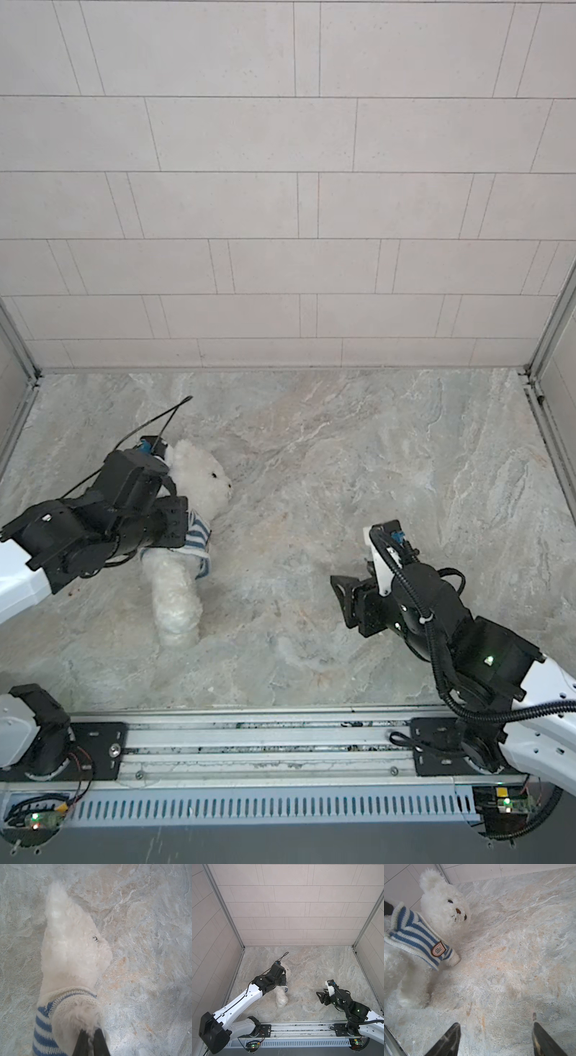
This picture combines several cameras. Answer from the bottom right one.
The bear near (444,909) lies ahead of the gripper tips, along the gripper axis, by 233 millimeters.
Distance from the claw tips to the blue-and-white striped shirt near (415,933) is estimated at 242 millimeters.
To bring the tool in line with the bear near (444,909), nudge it left.
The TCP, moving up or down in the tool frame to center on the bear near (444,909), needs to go 88 millimeters up.
